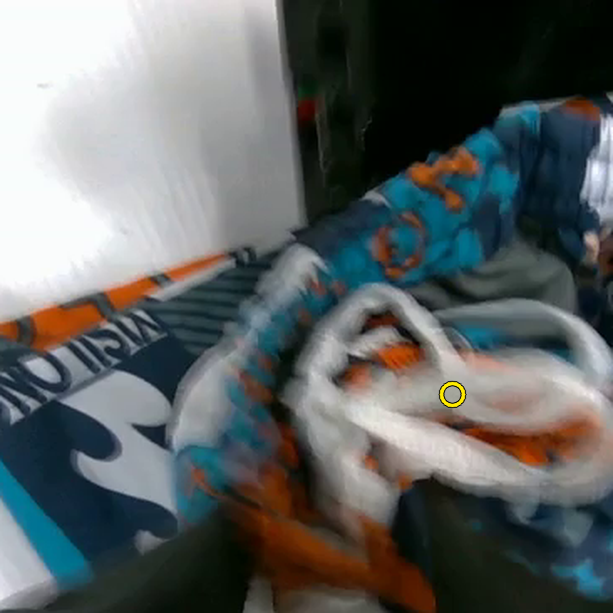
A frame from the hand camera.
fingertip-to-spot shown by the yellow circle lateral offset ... right by 0.9 inches
